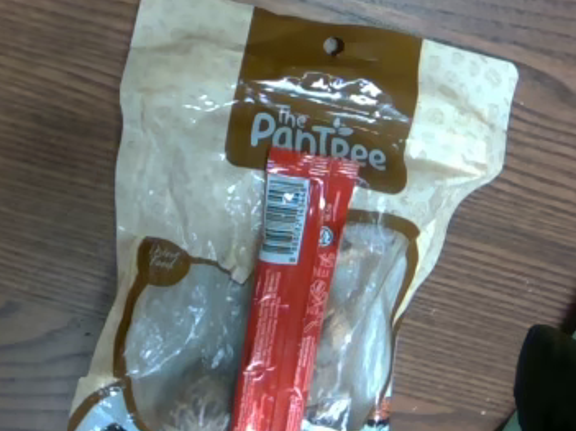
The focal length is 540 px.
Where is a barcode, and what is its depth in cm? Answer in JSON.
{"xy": [288, 189], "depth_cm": 19.6}
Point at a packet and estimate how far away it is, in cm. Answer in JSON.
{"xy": [251, 79], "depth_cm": 20.3}
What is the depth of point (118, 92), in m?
0.22
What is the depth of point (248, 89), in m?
0.20
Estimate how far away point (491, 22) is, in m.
0.21
